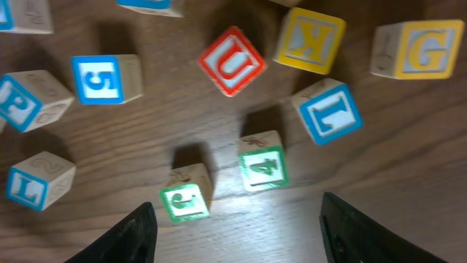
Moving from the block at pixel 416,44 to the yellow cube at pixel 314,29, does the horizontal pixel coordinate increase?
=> no
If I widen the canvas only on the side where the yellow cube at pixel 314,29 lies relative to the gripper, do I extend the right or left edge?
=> right
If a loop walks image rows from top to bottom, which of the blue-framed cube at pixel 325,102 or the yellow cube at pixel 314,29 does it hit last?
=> the blue-framed cube
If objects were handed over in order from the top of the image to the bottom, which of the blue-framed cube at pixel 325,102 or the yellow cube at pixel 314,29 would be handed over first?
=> the yellow cube
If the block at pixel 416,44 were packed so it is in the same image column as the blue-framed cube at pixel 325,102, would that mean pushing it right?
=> no
